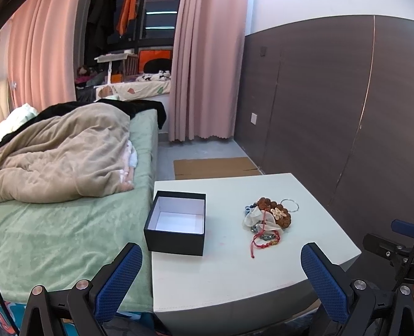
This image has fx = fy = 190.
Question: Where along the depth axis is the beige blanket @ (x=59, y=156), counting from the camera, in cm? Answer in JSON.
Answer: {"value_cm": 51.3}

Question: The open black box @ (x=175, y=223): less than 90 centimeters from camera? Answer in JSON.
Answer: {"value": true}

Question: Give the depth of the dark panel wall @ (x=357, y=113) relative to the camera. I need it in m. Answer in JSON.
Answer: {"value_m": 0.595}

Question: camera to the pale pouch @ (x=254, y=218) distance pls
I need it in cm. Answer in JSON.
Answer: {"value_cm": 37.5}

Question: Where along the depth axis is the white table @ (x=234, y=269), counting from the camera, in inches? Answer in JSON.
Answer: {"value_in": 11.4}

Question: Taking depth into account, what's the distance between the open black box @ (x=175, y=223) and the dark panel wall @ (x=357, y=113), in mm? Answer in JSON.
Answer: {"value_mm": 816}

